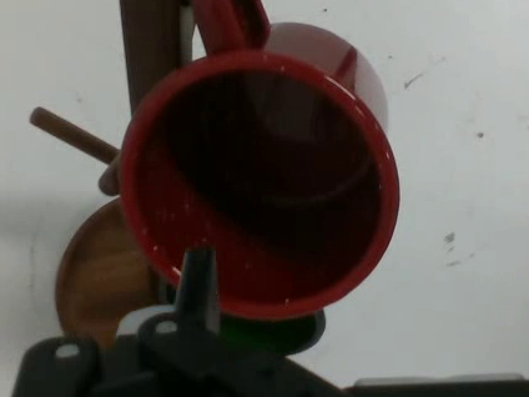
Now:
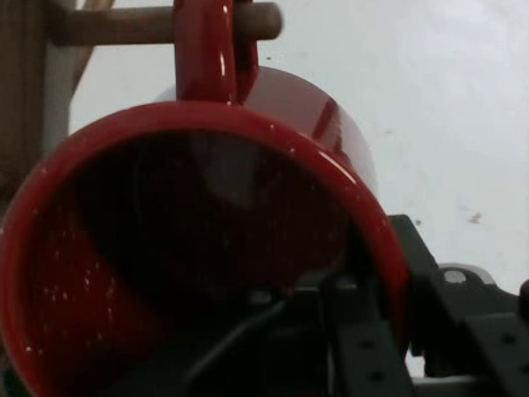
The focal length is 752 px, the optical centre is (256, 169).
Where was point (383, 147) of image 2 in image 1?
[443, 76]
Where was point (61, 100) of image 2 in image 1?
[186, 46]
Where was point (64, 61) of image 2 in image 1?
[187, 15]
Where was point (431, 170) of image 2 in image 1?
[490, 90]
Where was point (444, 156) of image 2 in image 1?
[501, 76]
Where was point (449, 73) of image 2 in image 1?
[496, 0]
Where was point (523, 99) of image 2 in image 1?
out of view
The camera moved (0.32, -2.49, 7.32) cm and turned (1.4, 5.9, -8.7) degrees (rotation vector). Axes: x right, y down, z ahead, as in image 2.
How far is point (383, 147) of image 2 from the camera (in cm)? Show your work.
Same point in image 1: (443, 76)
Lens distortion: small
Without the rotation = (443, 76) rotated by (-1.4, -5.9, 8.7) degrees = (373, 119)
Shift in y = 119 - 147 = -28 px
Pixels from centre = 119 - 169 = -50 px
Depth = (focal length * move down - pixels from centre * move ahead) / shift = (752 * (-2.49) - (-50) * 7.32) / (-28) = (-1872.48 - (-366)) / (-28) = -1506.48 / (-28) = 53.8 cm
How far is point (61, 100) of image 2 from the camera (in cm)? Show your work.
Same point in image 1: (186, 46)
Lens distortion: small
Without the rotation = (186, 46) rotated by (-1.4, -5.9, 8.7) degrees = (126, 48)
Shift in x = 126 - 61 = 65 px
Pixels from centre = 126 - 256 = -130 px
Depth = (focal length * move right - pixels from centre * move ahead) / shift = (752 * 0.32 - (-130) * 7.32) / 65 = (240.64 - (-951.6)) / 65 = 1192.24 / 65 = 18.3 cm
